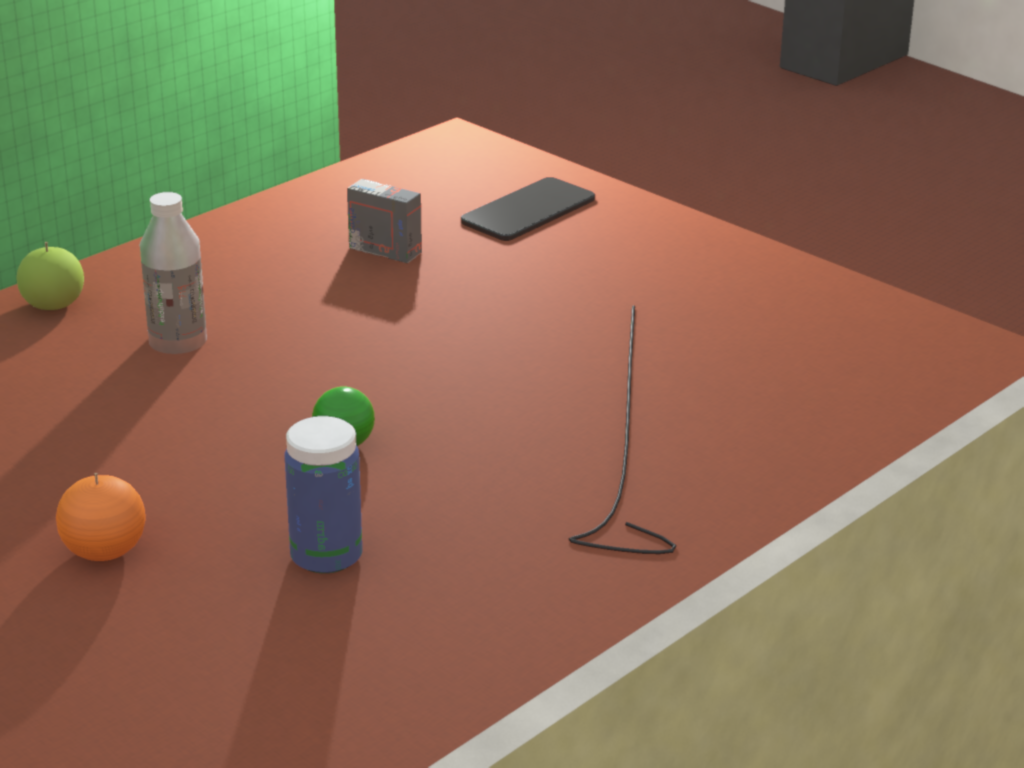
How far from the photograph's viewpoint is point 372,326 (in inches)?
79.64

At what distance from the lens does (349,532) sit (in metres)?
1.631

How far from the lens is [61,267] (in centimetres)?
201.5

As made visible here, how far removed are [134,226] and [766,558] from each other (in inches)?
62.16

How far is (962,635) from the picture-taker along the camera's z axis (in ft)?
4.202

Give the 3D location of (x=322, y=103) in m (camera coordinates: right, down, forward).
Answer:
(-0.254, -0.376, 2.665)

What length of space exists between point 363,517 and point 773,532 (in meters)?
0.354

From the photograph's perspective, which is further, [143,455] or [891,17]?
[891,17]

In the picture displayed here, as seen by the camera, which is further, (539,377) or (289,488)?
(539,377)

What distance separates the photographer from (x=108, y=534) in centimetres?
162.4

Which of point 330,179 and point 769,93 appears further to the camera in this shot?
point 769,93

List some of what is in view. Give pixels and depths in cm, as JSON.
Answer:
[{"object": "phone", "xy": [527, 208], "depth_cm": 225.3}, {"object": "box", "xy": [384, 220], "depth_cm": 213.7}]

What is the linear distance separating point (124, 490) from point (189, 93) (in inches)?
38.08

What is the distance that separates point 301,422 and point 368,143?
7.986ft

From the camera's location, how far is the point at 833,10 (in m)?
4.219

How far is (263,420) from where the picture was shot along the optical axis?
6.103ft

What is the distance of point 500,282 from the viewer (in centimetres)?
211.1

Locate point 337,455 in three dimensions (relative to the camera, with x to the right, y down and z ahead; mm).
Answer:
(-140, 57, 1591)
